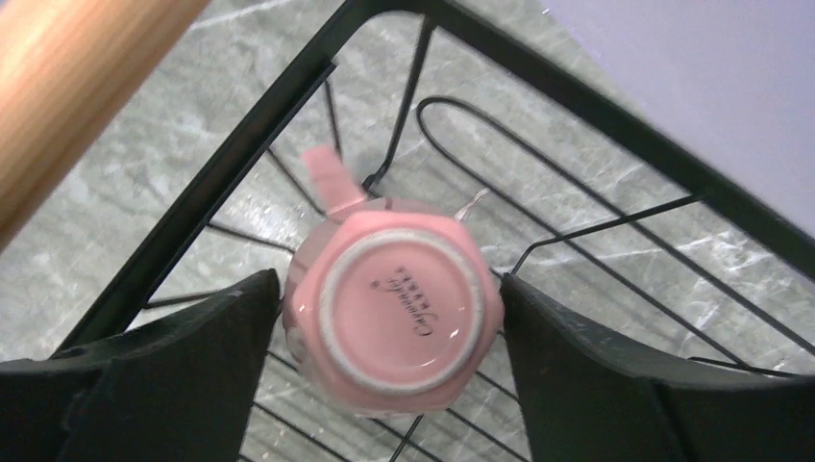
Centering the tool tip on the dish rack seen at <304, 79> calls for a sideways translation of 0.026 m left.
The z-distance from the camera to the pink mug seen at <394, 307> is 0.115 m.
The picture puts the dish rack seen at <304, 79> at a depth of 0.127 m.
Laterally, the pink mug seen at <394, 307> lies away from the gripper tips by 0.003 m right.
